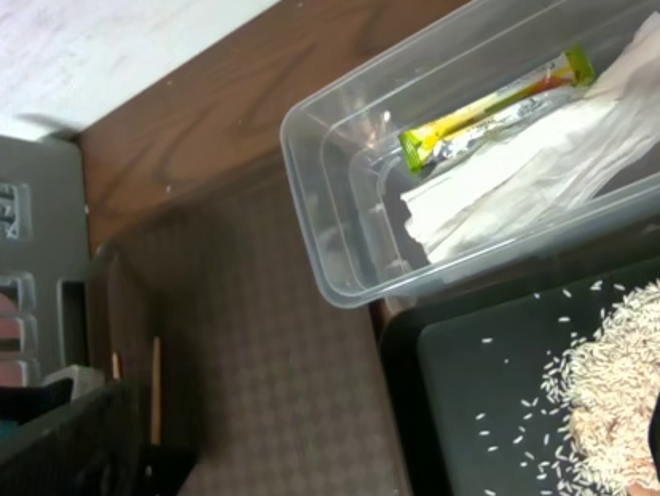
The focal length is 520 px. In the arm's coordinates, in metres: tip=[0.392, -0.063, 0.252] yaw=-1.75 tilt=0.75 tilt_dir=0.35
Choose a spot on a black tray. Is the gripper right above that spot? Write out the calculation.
Black tray: at (434, 353)
Where the gripper would land: (568, 370)
Error right in the image ≈ -0.089 m
Error up in the image ≈ 0.010 m
Image right, in the arm's axes = (cos(yaw), sin(yaw)) = (cos(-1.75), sin(-1.75)) = (-0.178, -0.984)
Image up, in the arm's axes = (-sin(yaw), cos(yaw)) = (0.984, -0.178)
Move = error right × image right + error up × image up = -0.089 × (-0.178, -0.984) + 0.010 × (0.984, -0.178) = (0.026, 0.086) m
Target = tip + move = (0.392, -0.063) + (0.026, 0.086) = (0.418, 0.023) m
Distance to move = √(0.026² + 0.086²) = 0.090 m
Lined up (within 0.02 m)? 0.090 ≥ 0.02, so no
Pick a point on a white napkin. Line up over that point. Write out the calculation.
White napkin: at (533, 174)
Where the gripper would land: (568, 370)
Error right in the image ≈ -0.013 m
Error up in the image ≈ 0.126 m
Image right, in the arm's axes = (cos(yaw), sin(yaw)) = (cos(-1.75), sin(-1.75)) = (-0.178, -0.984)
Image up, in the arm's axes = (-sin(yaw), cos(yaw)) = (0.984, -0.178)
Move = error right × image right + error up × image up = -0.013 × (-0.178, -0.984) + 0.126 × (0.984, -0.178) = (0.126, -0.010) m
Target = tip + move = (0.392, -0.063) + (0.126, -0.010) = (0.518, -0.073) m
Distance to move = √(0.126² + (-0.010)²) = 0.126 m
Already lined up (within 0.02 m)? 0.126 ≥ 0.02, so no
